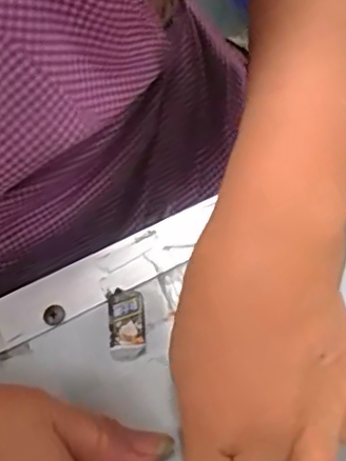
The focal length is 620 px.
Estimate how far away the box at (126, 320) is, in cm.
29.6
